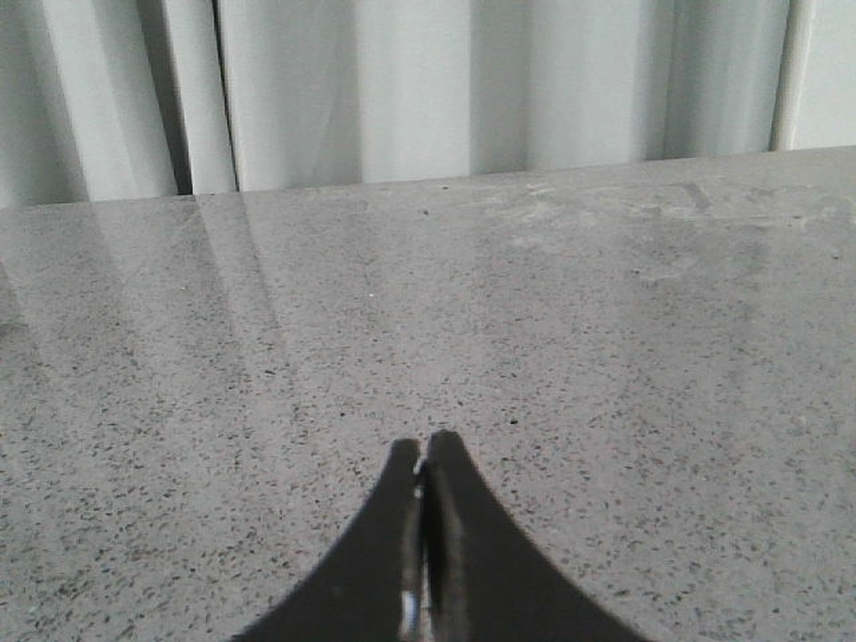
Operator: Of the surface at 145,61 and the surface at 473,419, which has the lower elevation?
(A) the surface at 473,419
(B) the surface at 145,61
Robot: A
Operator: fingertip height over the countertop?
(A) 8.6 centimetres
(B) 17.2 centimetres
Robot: A
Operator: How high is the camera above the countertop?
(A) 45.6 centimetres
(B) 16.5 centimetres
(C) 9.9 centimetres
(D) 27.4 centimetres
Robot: B
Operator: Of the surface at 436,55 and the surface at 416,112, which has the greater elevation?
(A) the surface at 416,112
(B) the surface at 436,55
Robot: B
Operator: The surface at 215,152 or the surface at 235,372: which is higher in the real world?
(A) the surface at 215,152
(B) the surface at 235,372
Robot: A
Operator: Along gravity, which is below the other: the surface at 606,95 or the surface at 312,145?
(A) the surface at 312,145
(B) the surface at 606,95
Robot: A
